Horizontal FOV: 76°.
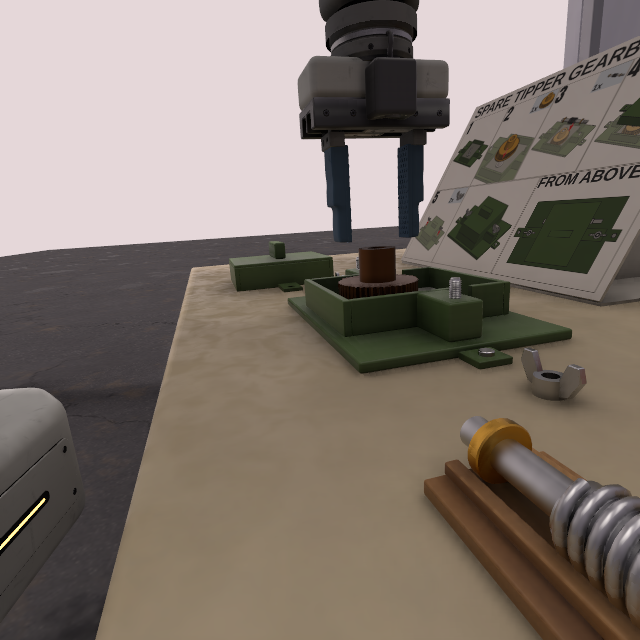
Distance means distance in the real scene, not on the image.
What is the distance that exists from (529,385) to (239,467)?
0.158m

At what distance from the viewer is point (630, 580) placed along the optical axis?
8.3cm

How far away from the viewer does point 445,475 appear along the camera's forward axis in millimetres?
143

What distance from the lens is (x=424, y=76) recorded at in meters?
0.310

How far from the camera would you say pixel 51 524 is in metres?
0.260

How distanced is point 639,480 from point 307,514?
0.379ft

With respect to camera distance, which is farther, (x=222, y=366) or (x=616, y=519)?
(x=222, y=366)

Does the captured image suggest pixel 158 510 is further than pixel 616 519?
Yes

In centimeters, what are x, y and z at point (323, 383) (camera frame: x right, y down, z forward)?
(0.2, 3.7, 24.2)

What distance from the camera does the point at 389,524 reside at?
0.130 m

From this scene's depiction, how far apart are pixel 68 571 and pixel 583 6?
6.779ft

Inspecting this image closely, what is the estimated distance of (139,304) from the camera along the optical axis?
457.7 centimetres

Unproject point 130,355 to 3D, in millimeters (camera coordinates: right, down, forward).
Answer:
(-1278, 239, 2776)

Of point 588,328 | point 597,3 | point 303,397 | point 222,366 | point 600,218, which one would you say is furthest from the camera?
point 597,3

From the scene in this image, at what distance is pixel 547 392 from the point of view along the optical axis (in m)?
0.204

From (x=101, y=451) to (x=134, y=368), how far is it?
3.223ft

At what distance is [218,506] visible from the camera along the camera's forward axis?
0.470 feet

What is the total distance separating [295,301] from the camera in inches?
17.38

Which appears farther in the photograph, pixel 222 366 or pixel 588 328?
pixel 588 328

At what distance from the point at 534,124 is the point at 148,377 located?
227.5cm

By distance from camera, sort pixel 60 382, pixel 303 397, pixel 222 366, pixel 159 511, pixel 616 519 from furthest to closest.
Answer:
pixel 60 382
pixel 222 366
pixel 303 397
pixel 159 511
pixel 616 519

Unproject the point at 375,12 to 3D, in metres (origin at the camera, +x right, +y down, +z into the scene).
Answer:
(0.038, -0.211, 0.283)

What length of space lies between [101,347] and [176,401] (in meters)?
3.168
